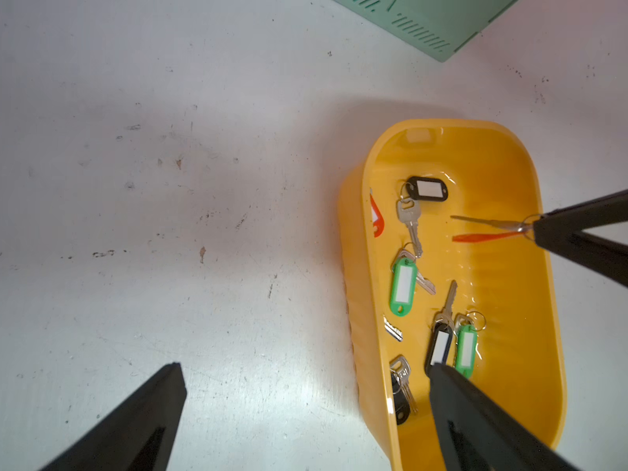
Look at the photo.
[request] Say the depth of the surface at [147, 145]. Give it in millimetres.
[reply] Approximately 177 millimeters
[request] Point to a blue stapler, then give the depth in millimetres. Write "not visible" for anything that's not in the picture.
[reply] not visible
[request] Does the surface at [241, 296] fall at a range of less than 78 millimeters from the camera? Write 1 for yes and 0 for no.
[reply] 0
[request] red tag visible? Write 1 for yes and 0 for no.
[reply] 1
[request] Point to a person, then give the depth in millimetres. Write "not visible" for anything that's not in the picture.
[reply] not visible
